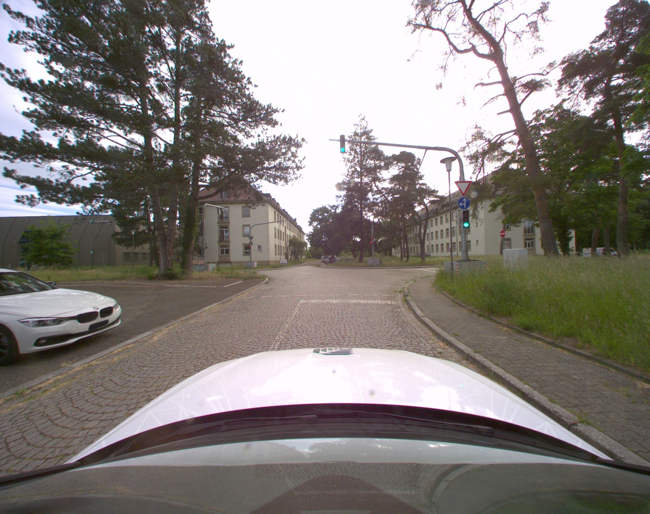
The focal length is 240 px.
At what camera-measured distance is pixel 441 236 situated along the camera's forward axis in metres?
62.6

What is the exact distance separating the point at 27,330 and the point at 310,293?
725 cm

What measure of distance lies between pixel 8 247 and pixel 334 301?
6954cm

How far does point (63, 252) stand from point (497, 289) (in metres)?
48.3

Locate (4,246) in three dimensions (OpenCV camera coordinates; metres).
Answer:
(-60.05, -1.68, 44.92)

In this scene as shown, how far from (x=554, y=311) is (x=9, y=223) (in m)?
75.1

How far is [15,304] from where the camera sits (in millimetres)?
3866

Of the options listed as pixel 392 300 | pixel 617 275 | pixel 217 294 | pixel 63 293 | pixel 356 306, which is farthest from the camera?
pixel 217 294

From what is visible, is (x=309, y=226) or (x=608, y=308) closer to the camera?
(x=608, y=308)

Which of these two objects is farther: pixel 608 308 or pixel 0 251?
pixel 0 251

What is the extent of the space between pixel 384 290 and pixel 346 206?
28.6 meters

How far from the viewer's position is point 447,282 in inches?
375

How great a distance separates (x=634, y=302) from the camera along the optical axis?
3293mm

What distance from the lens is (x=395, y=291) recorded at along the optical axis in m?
10.8

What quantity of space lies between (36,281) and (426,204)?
105ft

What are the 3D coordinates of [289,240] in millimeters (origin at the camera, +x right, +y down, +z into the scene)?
(-10574, -3787, 63733)

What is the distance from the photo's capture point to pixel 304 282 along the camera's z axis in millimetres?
14396

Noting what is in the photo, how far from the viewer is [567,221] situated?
66.5 feet

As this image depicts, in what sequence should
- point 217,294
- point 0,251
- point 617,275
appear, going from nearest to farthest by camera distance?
point 617,275, point 217,294, point 0,251

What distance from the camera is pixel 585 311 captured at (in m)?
3.91

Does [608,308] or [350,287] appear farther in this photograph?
[350,287]

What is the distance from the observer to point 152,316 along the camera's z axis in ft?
21.5

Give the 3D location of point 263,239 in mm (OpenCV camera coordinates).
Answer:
(-12117, -2869, 44858)
